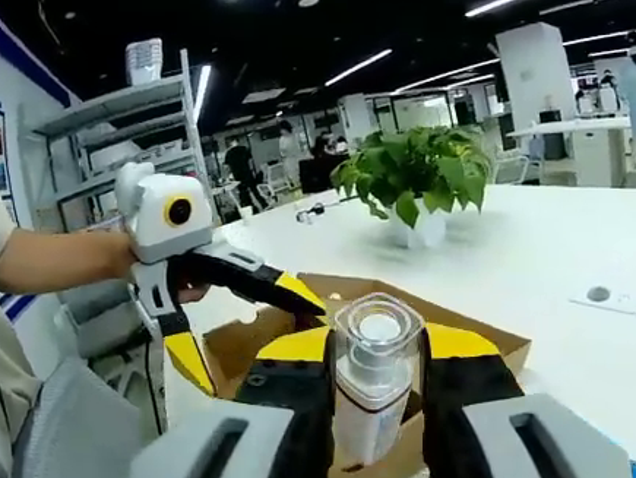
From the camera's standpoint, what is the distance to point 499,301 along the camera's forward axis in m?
0.423

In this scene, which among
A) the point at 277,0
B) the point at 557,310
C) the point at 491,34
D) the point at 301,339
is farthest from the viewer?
the point at 491,34

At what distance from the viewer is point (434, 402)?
0.067m

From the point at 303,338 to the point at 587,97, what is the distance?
5835mm

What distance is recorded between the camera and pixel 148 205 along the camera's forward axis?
0.225 meters

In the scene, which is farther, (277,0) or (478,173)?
(277,0)

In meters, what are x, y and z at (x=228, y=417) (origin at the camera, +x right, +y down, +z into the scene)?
(-0.022, 0.041, 0.060)

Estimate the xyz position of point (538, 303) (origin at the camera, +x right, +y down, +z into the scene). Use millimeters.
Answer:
(326, 112, 376)

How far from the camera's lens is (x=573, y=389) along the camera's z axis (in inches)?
8.58

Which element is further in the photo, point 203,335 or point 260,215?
point 260,215

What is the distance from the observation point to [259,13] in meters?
2.716

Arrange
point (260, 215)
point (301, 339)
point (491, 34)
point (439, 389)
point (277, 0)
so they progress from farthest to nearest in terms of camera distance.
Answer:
point (491, 34)
point (277, 0)
point (260, 215)
point (301, 339)
point (439, 389)

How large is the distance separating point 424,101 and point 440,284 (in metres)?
5.364

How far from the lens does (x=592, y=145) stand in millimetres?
1928

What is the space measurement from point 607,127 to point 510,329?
2889mm

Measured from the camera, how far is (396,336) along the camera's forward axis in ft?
0.334

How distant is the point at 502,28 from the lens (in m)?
3.750

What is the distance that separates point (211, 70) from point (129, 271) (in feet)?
15.540

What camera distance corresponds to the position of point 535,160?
11.381ft

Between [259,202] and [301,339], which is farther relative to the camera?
[259,202]

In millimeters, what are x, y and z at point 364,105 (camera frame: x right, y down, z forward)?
(807, -2427, 5220)

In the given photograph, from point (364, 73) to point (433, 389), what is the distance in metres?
5.938

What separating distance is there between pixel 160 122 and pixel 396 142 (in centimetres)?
328.4
